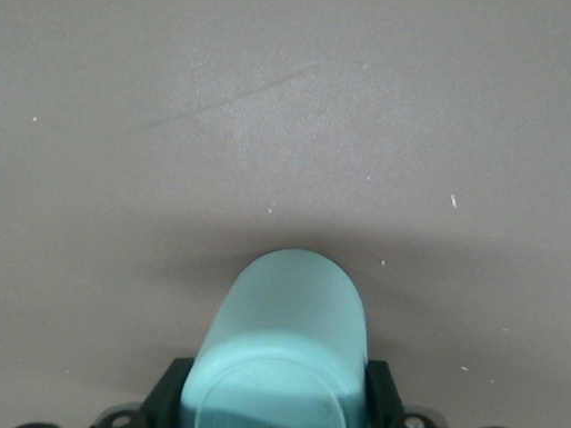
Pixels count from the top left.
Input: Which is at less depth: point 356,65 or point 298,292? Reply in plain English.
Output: Going with point 298,292.
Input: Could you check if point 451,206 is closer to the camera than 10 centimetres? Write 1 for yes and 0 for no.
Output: 0
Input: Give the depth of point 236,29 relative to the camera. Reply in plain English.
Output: Somewhere near 19.5 centimetres.
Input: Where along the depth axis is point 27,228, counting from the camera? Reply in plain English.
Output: The depth is 21.0 centimetres.
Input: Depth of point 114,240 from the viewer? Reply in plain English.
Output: Depth: 20.7 centimetres.
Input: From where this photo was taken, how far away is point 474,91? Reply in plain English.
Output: That's 18.7 centimetres.
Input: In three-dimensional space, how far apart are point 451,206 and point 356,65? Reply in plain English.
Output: About 7.6 centimetres.
